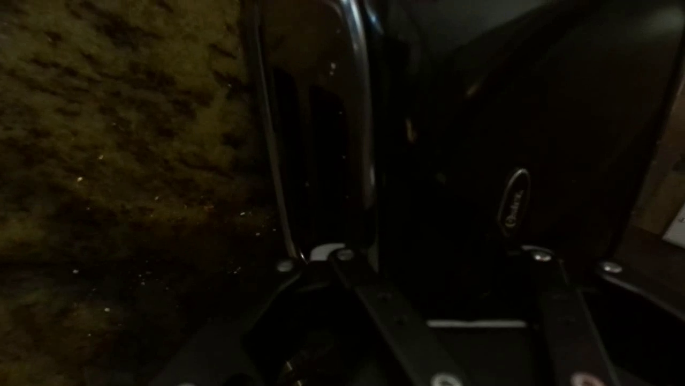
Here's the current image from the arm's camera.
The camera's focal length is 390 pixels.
1. What is the distance between the camera and the spot at (117, 285), in m?
approximately 0.255 meters
2. How far from the spot at (20, 81) is the spot at (49, 37), in m?
approximately 0.026 meters
3. Which is the more distant of the spot at (593, 334) and the spot at (129, 83)?
the spot at (129, 83)
4. How much is the distance from the spot at (129, 83) to the spot at (231, 219), in m?
approximately 0.112 meters
5. depth of the spot at (231, 219)
Use m.
approximately 0.287 meters
6. Could you work out the distance between the spot at (593, 334) and the spot at (117, 285), in m?
approximately 0.266 meters
7. If I'm looking through this camera, how far away is the spot at (49, 37), in m?
approximately 0.190 meters
8. Answer this for the image: the spot at (20, 81) closer to the camera than the spot at (159, 68)? Reply YES or NO.
YES
